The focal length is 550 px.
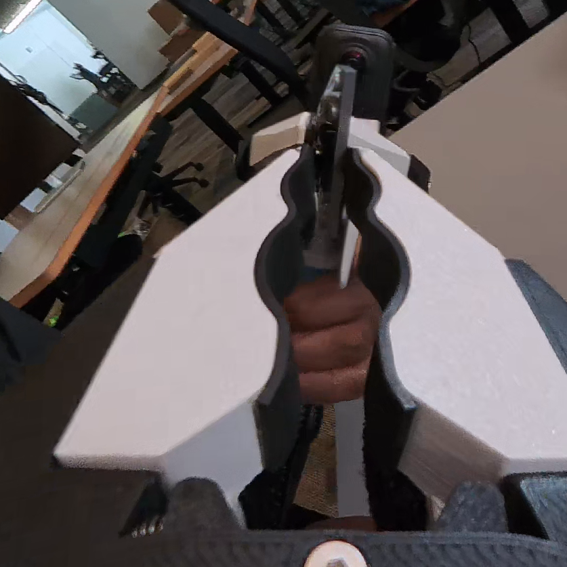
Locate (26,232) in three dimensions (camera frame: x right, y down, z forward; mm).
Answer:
(-958, -223, 2174)

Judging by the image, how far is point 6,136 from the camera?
7.009 feet

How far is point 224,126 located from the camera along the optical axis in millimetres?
2765

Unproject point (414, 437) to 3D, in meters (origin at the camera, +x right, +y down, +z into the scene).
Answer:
(0.017, 0.019, 0.073)

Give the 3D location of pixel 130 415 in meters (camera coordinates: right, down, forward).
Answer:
(-0.019, 0.015, 0.074)

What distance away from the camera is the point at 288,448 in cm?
8.4

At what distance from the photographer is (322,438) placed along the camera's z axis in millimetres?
383

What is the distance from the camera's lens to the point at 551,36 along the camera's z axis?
0.455m

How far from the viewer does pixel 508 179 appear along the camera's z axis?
386 millimetres

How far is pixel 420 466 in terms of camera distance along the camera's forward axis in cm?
7.5

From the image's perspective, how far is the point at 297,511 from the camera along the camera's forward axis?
0.356m

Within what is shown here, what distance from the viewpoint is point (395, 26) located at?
0.989 meters
